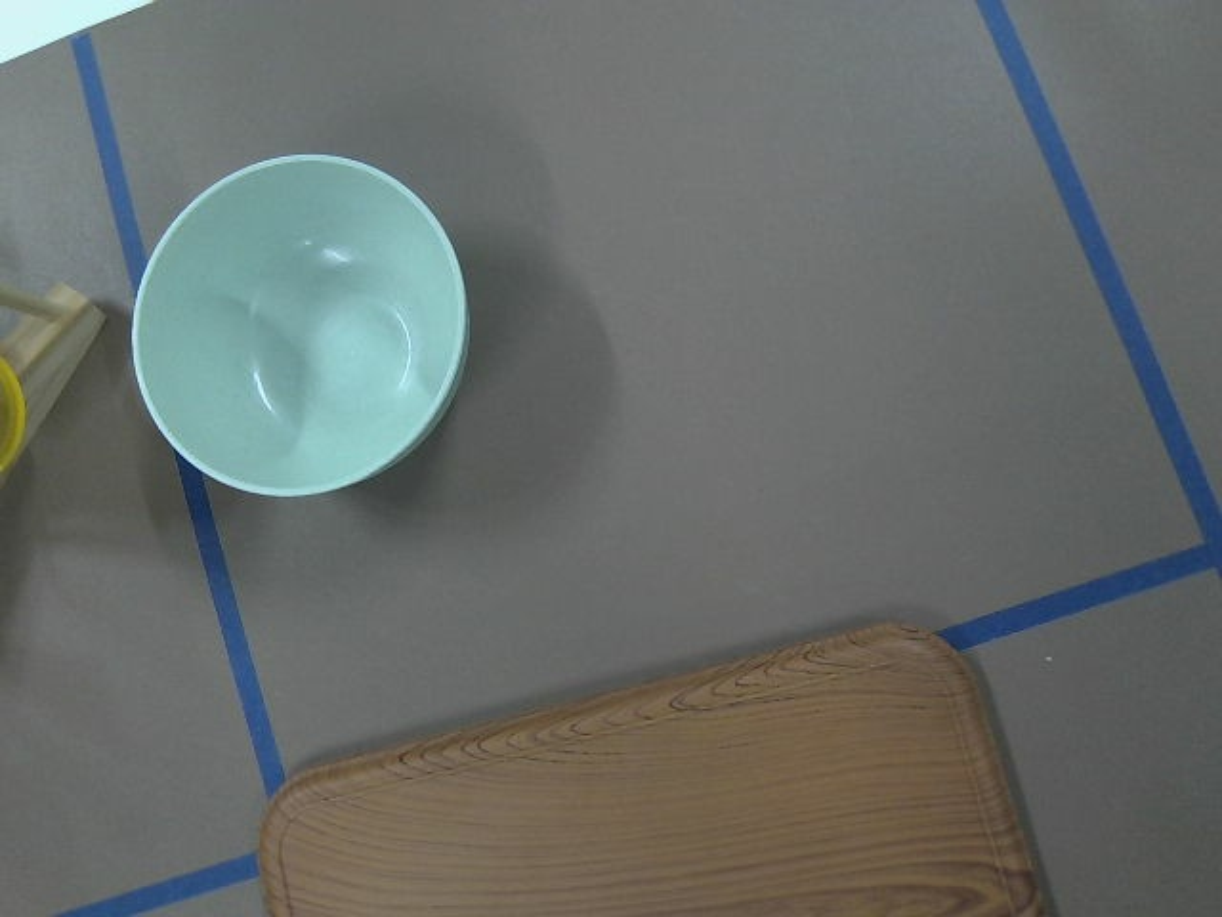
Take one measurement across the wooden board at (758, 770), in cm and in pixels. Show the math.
Actual span ~ 30.2 cm
Endpoints: (314, 770), (1001, 770)
Span in pixels = 1001 - 314 = 687 px
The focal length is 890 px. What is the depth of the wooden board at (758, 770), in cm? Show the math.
Distance from the camera = focal length * actual span / span in pixels = 890 * 30.2 / 687 = 39.1 cm
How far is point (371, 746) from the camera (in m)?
0.41
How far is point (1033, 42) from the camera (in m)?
0.40
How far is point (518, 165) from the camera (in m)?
0.43
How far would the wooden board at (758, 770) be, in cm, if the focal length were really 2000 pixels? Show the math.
Distance from the camera = focal length * actual span / span in pixels = 2000 * 30.2 / 687 = 87.9 cm
